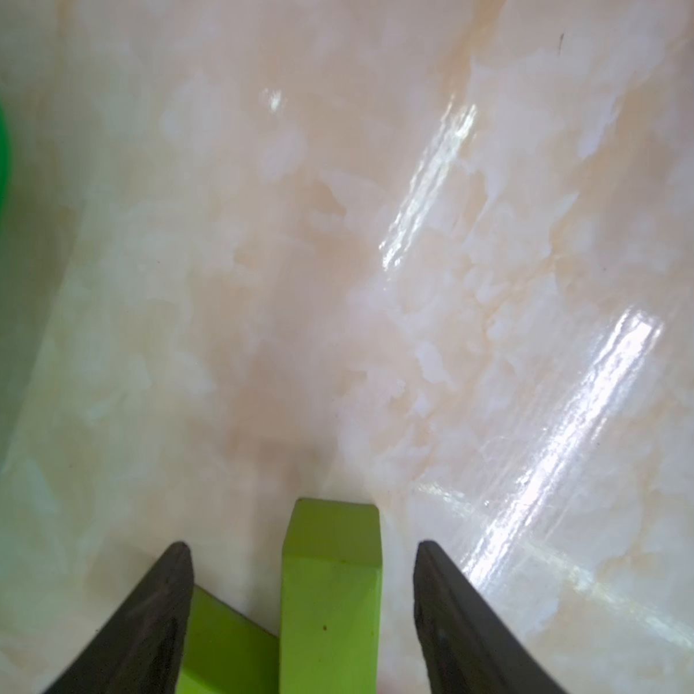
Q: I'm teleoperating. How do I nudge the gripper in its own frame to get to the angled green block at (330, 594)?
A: Right by 0.7 cm, down by 2.5 cm, forward by 0.7 cm
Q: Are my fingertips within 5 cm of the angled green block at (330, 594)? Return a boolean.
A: True
